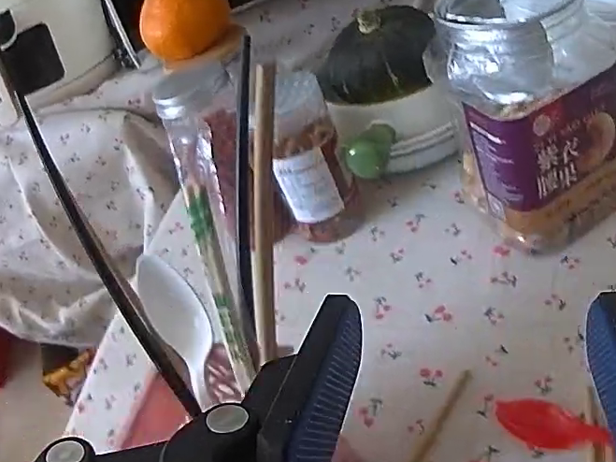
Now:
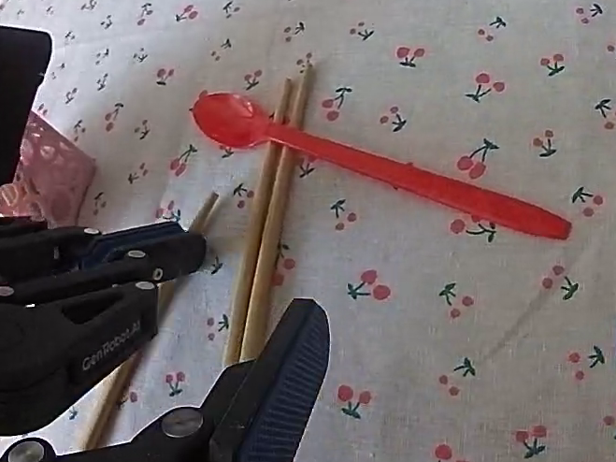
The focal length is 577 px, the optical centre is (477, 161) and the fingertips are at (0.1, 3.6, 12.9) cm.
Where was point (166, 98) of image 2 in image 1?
[440, 399]
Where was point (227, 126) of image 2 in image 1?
[541, 430]
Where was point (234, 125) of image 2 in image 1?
[550, 429]
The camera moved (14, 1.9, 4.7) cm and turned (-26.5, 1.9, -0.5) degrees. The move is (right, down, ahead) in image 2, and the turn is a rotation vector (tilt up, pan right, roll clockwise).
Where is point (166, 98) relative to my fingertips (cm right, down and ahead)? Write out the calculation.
Match in image 1: (440, 399)
Lens distortion: too large to triangulate
Estimated depth ~ 28.3 cm
Right of the camera ~ -17.1 cm
Down from the camera ~ -3.4 cm
From the fingertips = (right, down, depth) - fingertips = (-17.1, -3.4, 28.3) - (0.1, 3.6, 12.9) = (-17.2, -7.0, 15.4) cm
Between the fingers? no
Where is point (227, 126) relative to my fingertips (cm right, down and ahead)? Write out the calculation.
Match in image 1: (541, 430)
Lens distortion: too large to triangulate
Estimated depth ~ 25.5 cm
Right of the camera ~ -11.8 cm
Down from the camera ~ -1.6 cm
From the fingertips = (right, down, depth) - fingertips = (-11.8, -1.6, 25.5) - (0.1, 3.6, 12.9) = (-11.9, -5.2, 12.6) cm
Between the fingers? no
